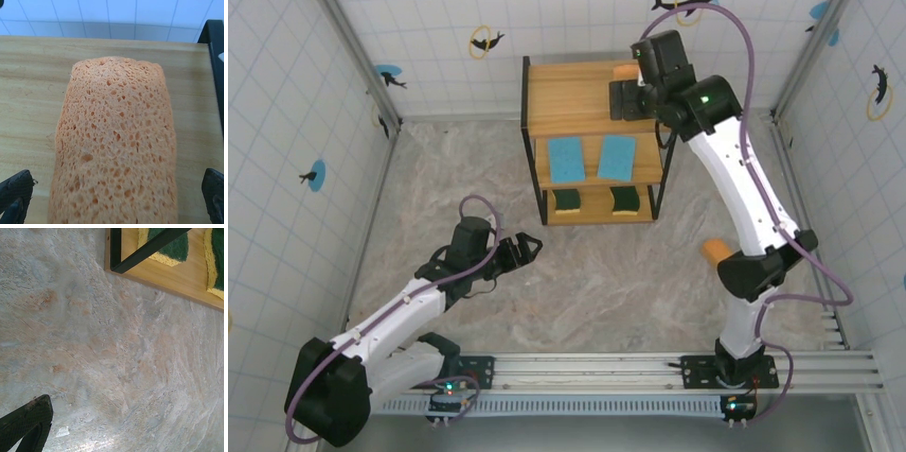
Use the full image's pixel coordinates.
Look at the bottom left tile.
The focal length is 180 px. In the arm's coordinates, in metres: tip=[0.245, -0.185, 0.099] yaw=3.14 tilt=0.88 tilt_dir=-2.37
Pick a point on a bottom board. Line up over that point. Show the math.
Bottom board: at (185, 277)
Going straight down, the gripper lands at: (72, 384)
Error right in the image ≈ 0.156 m
Error up in the image ≈ 0.141 m
Image right, in the arm's axes = (cos(yaw), sin(yaw)) = (cos(3.14), sin(3.14)) = (-1.000, 0.002)
Image up, in the arm's axes = (-sin(yaw), cos(yaw)) = (-0.002, -1.000)
Move = error right · image right + error up · image up = 0.156 · (-1.000, 0.002) + 0.141 · (-0.002, -1.000) = (-0.156, -0.141) m
Target = tip + move = (0.245, -0.185) + (-0.156, -0.141) = (0.089, -0.326) m
Distance to move = √((-0.156)² + (-0.141)²) = 0.210 m
Lined up already (within 0.02 m)? 0.210 ≥ 0.02, so no
